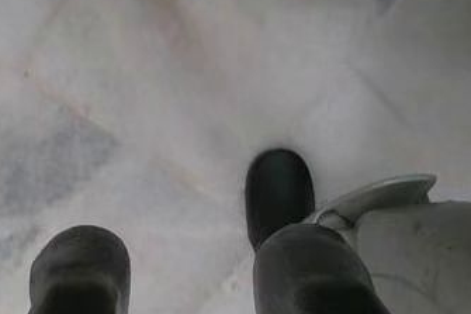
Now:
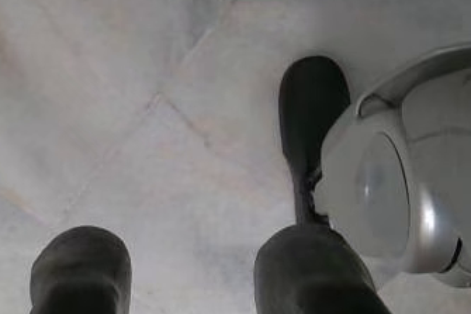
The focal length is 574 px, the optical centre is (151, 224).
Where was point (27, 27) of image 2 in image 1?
[209, 0]
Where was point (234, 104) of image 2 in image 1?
[425, 73]
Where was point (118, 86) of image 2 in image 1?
[303, 58]
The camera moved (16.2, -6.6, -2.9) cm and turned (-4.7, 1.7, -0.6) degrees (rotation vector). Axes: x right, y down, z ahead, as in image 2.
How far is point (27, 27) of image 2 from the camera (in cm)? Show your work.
In image 1: (209, 0)
Lens distortion: small
With the camera's turn undone = (209, 0) rotated by (4.7, -1.7, 0.6) degrees = (196, -55)
Disparity in x = 196 - 27 = 169 px
Pixels from centre = 196 - 151 = 45 px
Depth = (focal length * move right - pixels from centre * move ahead) / disparity = (574 * 16.2 - 45 * (-2.9)) / 169 = (9298.8 - (-130.5)) / 169 = 9429.3 / 169 = 55.8 cm
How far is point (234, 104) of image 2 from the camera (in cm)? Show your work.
In image 1: (425, 73)
Lens distortion: small
With the camera's turn undone = (425, 73) rotated by (4.7, -1.7, 0.6) degrees = (413, 27)
Disparity in x = 413 - 234 = 179 px
Pixels from centre = 413 - 151 = 262 px
Depth = (focal length * move right - pixels from centre * move ahead) / disparity = (574 * 16.2 - 262 * (-2.9)) / 179 = (9298.8 - (-759.8)) / 179 = 10058.6 / 179 = 56.2 cm
